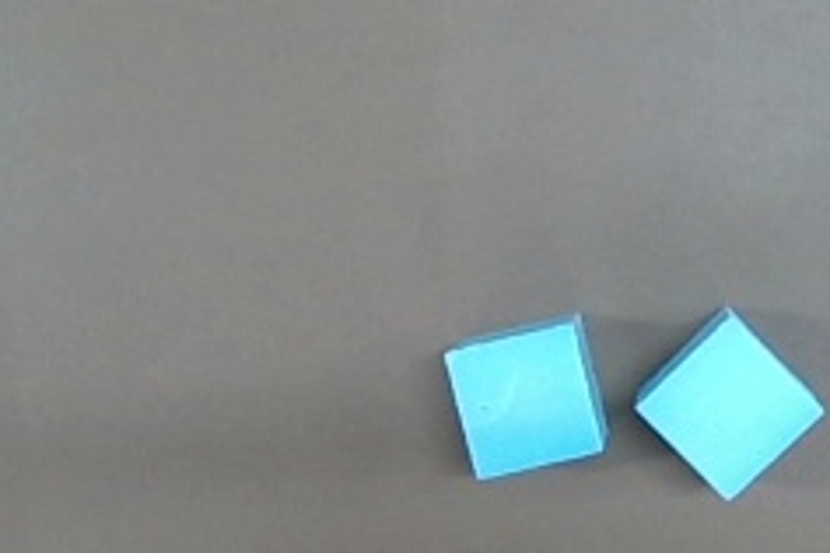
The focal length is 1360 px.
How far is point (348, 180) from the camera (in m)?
0.66
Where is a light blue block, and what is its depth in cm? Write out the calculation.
Location: (726, 407)
Edge pixels: (675, 353), (779, 457)
Span in the image = √((779 − 675)² + (457 − 353)²) = 147 px
Real span ≈ 6.6 cm
Distance = focal length × real span / span in the image = 1360 × 6.6 / 147 = 61.1 cm
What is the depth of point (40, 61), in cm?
65.4
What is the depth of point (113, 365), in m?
0.68
